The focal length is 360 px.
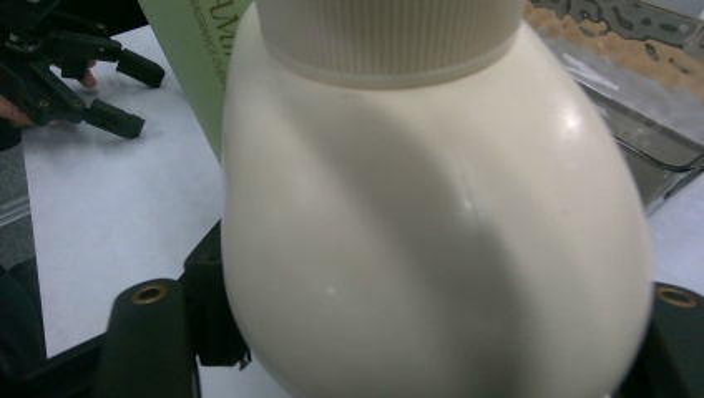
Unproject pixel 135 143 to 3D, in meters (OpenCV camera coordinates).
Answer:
(-0.192, -0.049, 0.319)

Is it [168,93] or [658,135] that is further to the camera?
[168,93]

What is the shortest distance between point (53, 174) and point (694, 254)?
472 mm

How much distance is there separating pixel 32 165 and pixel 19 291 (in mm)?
111

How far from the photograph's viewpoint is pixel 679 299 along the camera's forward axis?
0.07m

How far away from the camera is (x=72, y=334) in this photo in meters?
0.21

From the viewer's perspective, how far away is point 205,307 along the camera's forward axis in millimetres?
80

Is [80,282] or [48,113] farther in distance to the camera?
[48,113]

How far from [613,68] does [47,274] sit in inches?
18.03

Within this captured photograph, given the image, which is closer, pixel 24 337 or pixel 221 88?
pixel 221 88

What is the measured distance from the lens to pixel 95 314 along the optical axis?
0.22m

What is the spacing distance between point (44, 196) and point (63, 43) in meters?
0.13

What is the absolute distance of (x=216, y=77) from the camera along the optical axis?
0.404 ft

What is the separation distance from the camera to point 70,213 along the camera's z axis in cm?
27.5

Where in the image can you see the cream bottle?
[432,224]

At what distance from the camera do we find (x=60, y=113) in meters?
0.28

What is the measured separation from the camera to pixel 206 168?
29.4cm

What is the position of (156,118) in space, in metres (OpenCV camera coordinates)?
(-0.184, -0.076, 0.339)
